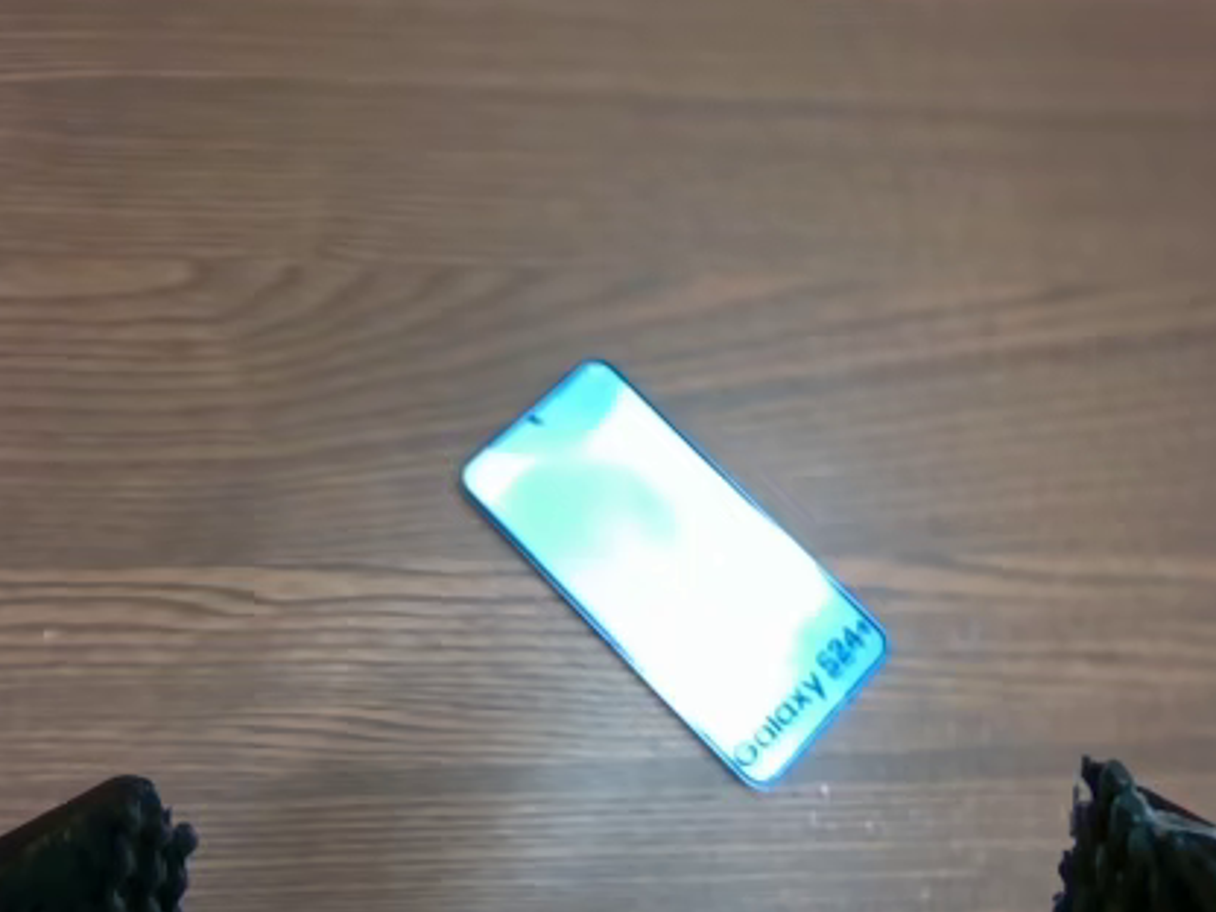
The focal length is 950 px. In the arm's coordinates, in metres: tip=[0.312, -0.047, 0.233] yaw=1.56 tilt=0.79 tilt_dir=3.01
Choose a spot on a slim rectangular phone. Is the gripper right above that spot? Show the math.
Slim rectangular phone: at (741, 632)
Going straight down, the gripper lands at: (534, 812)
Gap right in the image ≈ 0.070 m
Gap up in the image ≈ 0.063 m
Image right, in the arm's axes = (cos(yaw), sin(yaw)) = (cos(1.56), sin(1.56)) = (0.011, 1.000)
Image up, in the arm's axes = (-sin(yaw), cos(yaw)) = (-1.000, 0.011)
Move = gap right × image right + gap up × image up = 0.070 × (0.011, 1.000) + 0.063 × (-1.000, 0.011) = (-0.062, 0.071) m
New position = tip + move = (0.312, -0.047) + (-0.062, 0.071) = (0.250, 0.024) m
Length of the move = √((-0.062)² + 0.071²) = 0.094 m
Lined up (within 0.02 m)? 0.094 ≥ 0.02, so no
